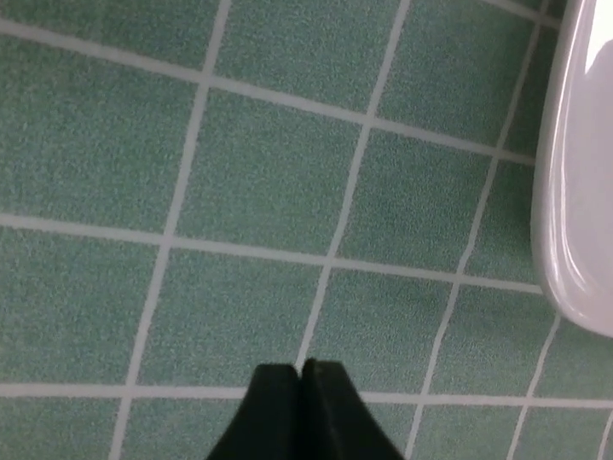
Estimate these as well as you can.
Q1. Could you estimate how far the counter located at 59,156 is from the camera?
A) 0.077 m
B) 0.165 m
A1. B) 0.165 m

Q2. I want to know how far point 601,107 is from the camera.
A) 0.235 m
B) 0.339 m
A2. A) 0.235 m

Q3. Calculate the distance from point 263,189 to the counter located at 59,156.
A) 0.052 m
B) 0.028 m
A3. A) 0.052 m

